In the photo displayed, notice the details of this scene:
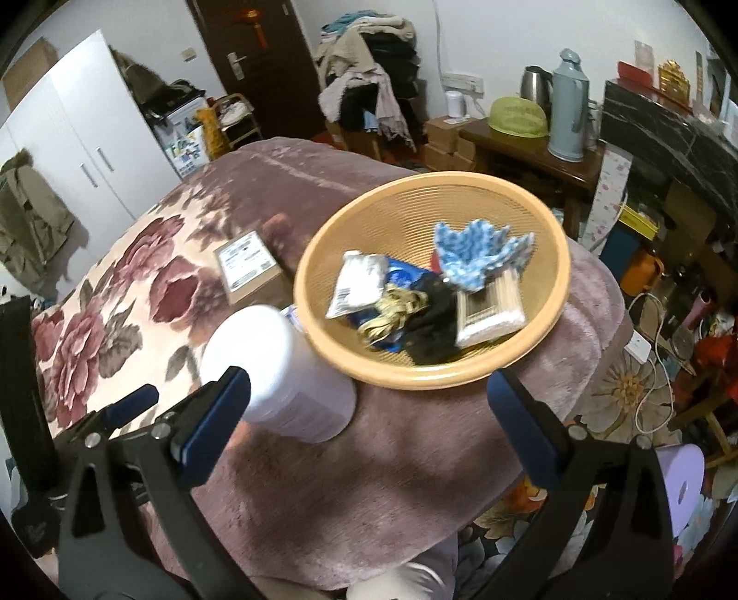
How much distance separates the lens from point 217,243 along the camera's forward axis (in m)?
0.59

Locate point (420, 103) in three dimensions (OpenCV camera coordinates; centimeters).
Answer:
(35.8, -121.6, 149.0)

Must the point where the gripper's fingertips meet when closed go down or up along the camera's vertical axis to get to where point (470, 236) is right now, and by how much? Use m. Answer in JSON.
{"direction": "up", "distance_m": 0.101}

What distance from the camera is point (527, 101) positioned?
755 millimetres

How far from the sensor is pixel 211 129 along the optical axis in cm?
135.9

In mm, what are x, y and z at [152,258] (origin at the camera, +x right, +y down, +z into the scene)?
(-641, -109, 683)

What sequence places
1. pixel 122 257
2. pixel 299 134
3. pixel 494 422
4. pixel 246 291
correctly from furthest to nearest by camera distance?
1. pixel 299 134
2. pixel 122 257
3. pixel 246 291
4. pixel 494 422

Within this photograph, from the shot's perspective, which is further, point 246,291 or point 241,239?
point 241,239

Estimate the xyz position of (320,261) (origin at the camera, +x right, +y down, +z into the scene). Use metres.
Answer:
(-0.051, -0.038, 0.328)

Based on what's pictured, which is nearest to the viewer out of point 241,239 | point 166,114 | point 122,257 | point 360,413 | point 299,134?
point 360,413

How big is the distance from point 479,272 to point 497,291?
35 millimetres

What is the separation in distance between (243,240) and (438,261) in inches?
12.81

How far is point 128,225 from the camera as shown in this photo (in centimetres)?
128.4

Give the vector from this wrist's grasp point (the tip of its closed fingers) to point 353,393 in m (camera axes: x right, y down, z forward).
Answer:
(-0.014, 0.071, 0.167)

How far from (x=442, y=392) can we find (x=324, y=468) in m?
0.15

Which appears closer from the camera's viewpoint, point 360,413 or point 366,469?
point 366,469

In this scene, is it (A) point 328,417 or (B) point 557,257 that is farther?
(A) point 328,417

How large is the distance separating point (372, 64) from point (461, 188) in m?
1.31

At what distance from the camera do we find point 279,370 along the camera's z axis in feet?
0.64

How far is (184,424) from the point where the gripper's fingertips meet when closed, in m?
0.08

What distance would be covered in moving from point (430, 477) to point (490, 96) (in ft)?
5.23

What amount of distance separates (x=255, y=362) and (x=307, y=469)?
0.15 m

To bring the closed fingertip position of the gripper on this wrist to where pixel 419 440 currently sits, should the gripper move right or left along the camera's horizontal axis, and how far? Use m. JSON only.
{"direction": "right", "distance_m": 0.052}

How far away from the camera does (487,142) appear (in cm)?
82.5

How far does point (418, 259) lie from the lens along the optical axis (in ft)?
1.29

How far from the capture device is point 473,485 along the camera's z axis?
214 mm

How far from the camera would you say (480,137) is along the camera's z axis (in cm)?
83.6
